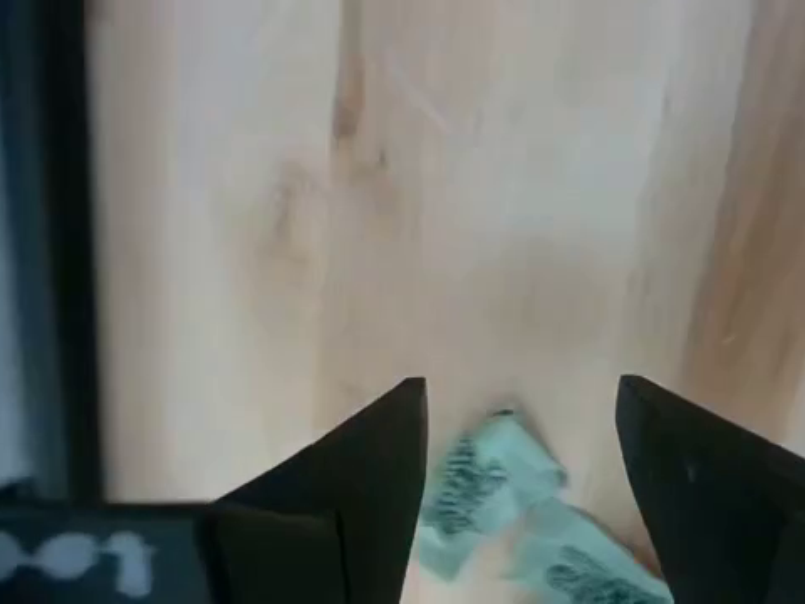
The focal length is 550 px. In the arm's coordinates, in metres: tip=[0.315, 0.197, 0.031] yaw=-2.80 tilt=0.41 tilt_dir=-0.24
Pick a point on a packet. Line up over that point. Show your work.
Packet: pixel (482, 479)
Spot straight below the gripper: (561, 364)
Gap right in the picture: about -0.022 m
Gap up in the picture: about -0.035 m
Picture right, in the arm's axes = (cos(yaw), sin(yaw)) = (cos(-2.80), sin(-2.80)) = (-0.942, -0.335)
Picture up, in the arm's axes = (-sin(yaw), cos(yaw)) = (0.335, -0.942)
Move = gap right * picture right + gap up * picture up = -0.022 * (-0.942, -0.335) + (-0.035) * (0.335, -0.942) = (0.009, 0.040) m
Goal = tip + move = (0.315, 0.197) + (0.009, 0.040) = (0.324, 0.237) m
Length of the move = sqrt(0.009^2 + 0.040^2) = 0.041 m
Already lined up (within 0.02 m)? 0.041 >= 0.02, so no
